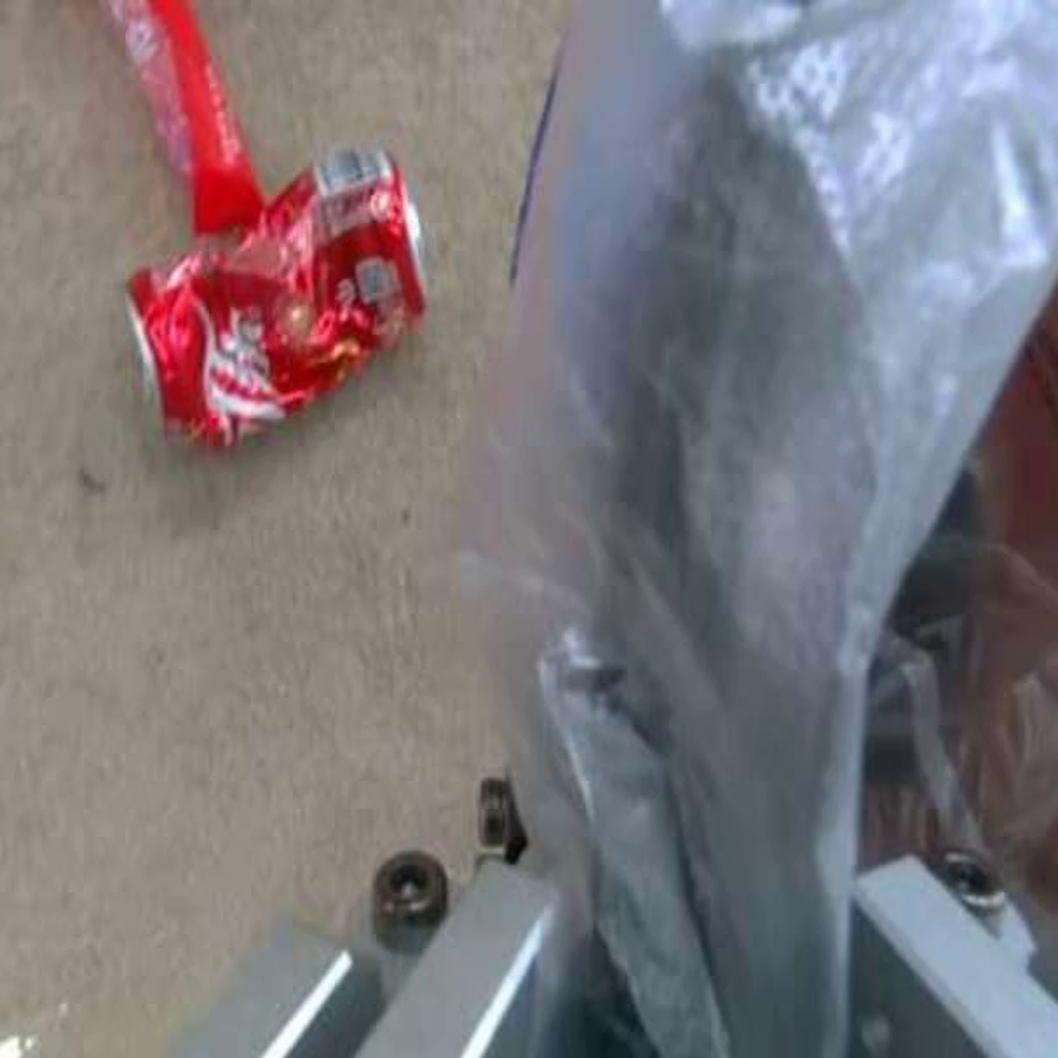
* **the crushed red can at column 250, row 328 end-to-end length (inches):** 5.0
